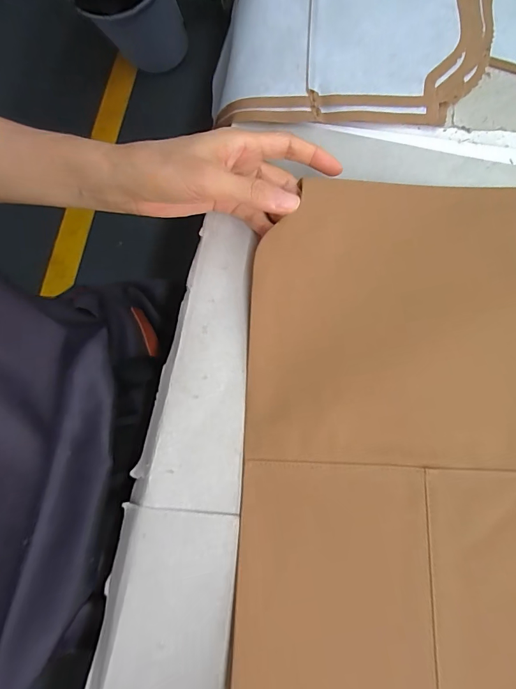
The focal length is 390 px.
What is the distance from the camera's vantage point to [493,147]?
0.886ft

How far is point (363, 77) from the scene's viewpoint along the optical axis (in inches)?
10.81

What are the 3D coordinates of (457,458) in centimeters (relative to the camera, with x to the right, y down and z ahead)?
(13.5, 7.2, 26.8)

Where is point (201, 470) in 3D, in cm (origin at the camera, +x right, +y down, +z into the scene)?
(-3.5, 7.9, 29.2)

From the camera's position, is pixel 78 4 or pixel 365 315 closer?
pixel 365 315

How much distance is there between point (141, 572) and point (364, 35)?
1.433 feet

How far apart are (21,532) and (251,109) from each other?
32.6 cm

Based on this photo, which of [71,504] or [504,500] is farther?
[71,504]

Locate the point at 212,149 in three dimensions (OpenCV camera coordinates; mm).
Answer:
(-29, -126, 231)

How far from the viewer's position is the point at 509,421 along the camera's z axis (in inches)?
10.44

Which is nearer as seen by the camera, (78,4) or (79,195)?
(79,195)

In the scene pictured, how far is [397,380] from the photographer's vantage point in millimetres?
279

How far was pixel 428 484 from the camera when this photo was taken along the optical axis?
27.0 cm

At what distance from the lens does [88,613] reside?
0.419m

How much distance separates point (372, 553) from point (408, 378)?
0.112m

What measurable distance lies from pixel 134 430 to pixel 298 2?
1.304 feet

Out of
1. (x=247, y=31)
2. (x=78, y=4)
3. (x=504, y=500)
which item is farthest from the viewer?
(x=78, y=4)

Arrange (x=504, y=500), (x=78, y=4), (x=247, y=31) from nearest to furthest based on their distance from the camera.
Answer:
(x=504, y=500) < (x=247, y=31) < (x=78, y=4)

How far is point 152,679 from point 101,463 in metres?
0.135

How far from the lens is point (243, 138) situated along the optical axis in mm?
235

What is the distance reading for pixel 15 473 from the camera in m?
0.258

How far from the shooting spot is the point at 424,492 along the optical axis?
27.1cm

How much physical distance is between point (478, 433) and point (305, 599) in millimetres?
153
